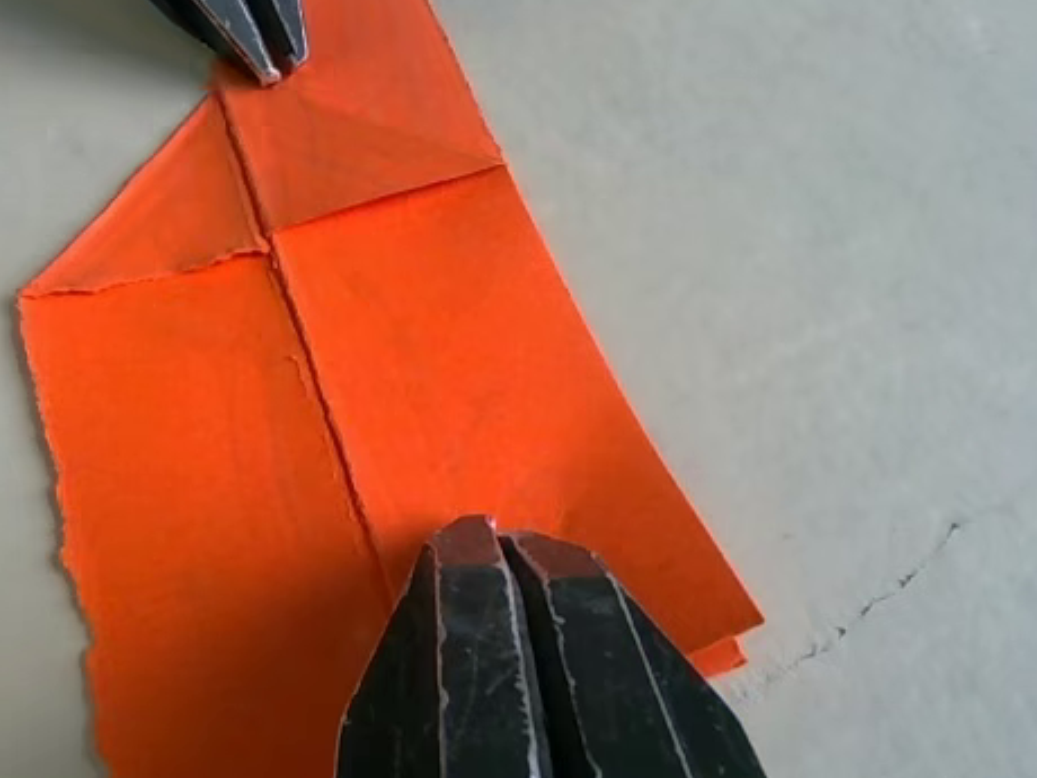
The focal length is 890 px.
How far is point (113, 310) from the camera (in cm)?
12.1
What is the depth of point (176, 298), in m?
0.122
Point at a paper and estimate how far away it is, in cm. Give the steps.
Pixel: (309, 350)
Opposite edges: (63, 547), (560, 281)
Span in the image = √((560 − 63)² + (547 − 281)²) = 564 px
Physical span ≈ 7.4 cm
Distance from the camera = focal length × physical span / span in the image = 890 × 7.4 / 564 = 11.7 cm
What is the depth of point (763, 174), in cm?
13.7
